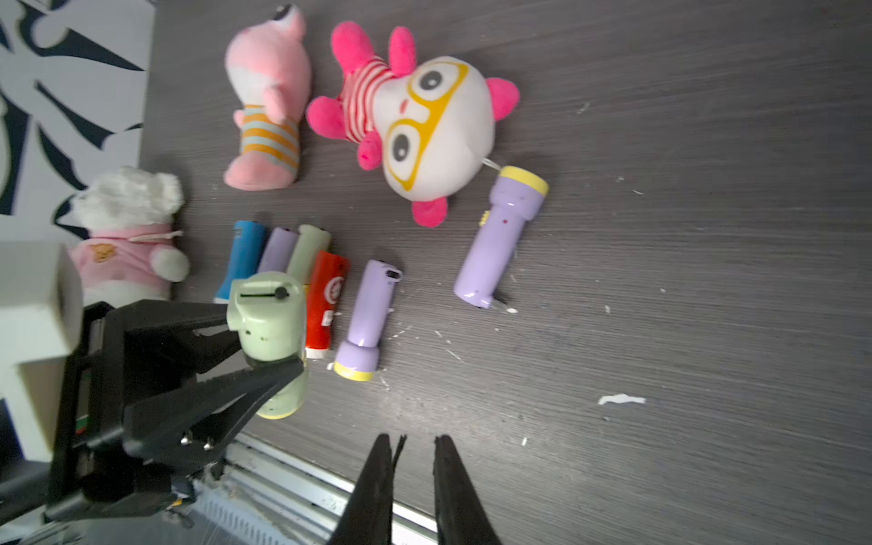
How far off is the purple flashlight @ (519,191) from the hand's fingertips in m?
0.221 m.

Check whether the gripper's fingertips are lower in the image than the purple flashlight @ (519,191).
Yes.

